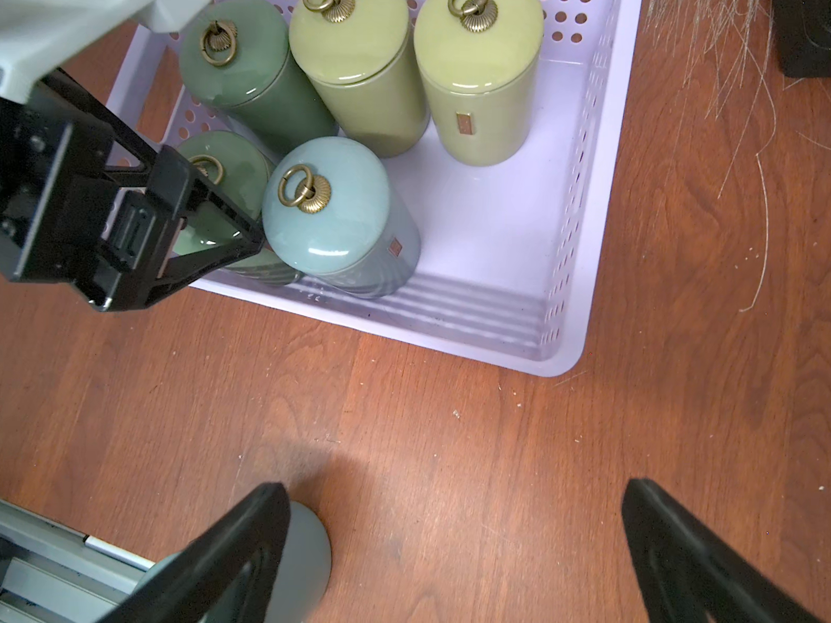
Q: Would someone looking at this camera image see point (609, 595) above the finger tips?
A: No.
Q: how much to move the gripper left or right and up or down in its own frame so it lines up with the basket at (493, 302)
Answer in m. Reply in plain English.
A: The in-plane displacement from the gripper axis to the basket at (493, 302) amounts to 0.023 m to the right and 0.031 m down.
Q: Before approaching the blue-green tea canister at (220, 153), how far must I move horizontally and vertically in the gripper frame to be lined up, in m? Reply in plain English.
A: The sideways and vertical offset from the gripper's axis to the blue-green tea canister at (220, 153) is 0.147 m to the left and 0.068 m up.
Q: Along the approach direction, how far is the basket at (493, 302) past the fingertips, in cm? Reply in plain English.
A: In the gripper's forward direction, the gap from the tips to the basket at (493, 302) measures 17.9 cm.
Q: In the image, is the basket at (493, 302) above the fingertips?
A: Yes.
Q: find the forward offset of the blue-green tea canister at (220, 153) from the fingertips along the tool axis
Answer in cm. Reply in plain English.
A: The along-axis distance from the fingertips to the blue-green tea canister at (220, 153) works out to 16.5 cm.
